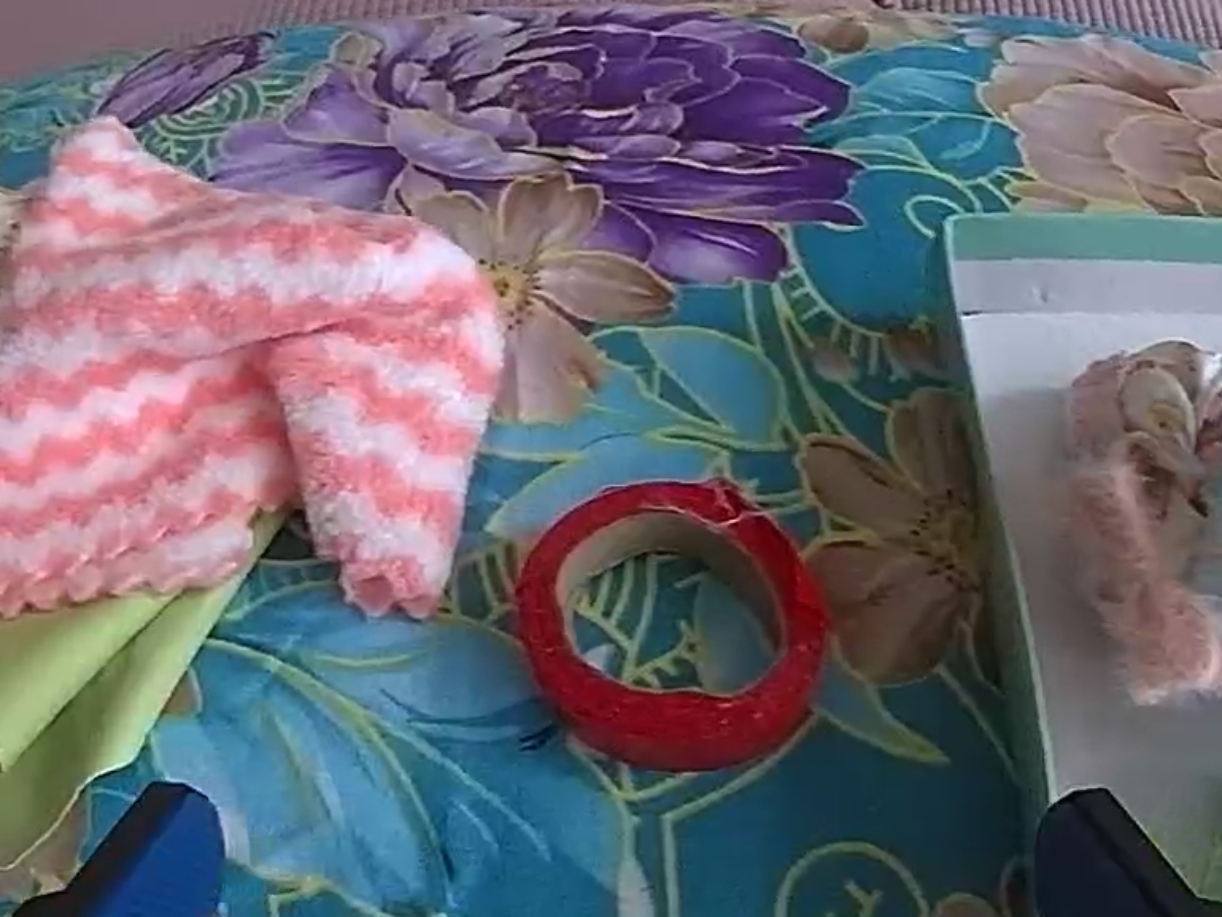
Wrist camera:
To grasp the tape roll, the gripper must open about 5.6 centimeters.
